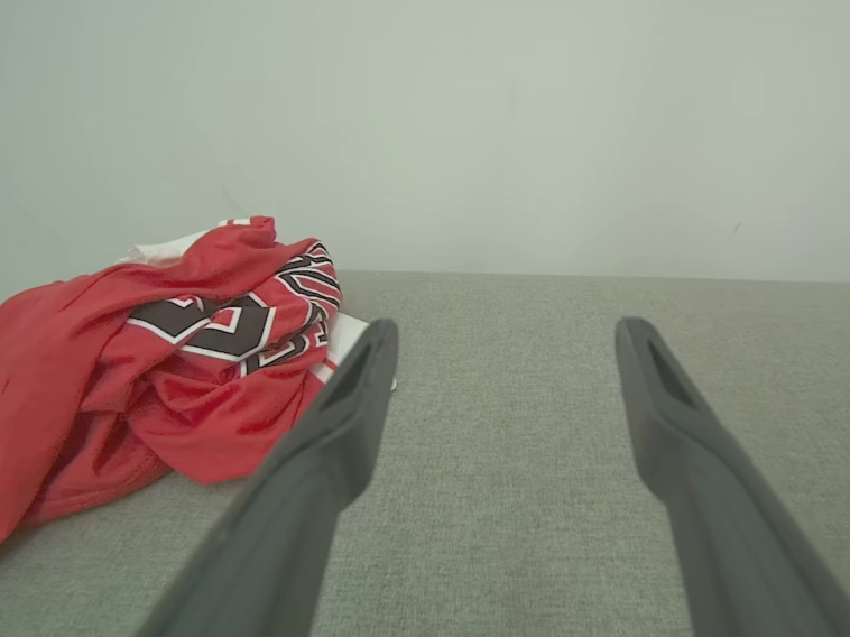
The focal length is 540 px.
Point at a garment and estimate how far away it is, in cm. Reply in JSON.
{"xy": [62, 397], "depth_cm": 23.2}
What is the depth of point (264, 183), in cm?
60.8
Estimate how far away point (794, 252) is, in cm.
64.4
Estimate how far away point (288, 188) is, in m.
0.61
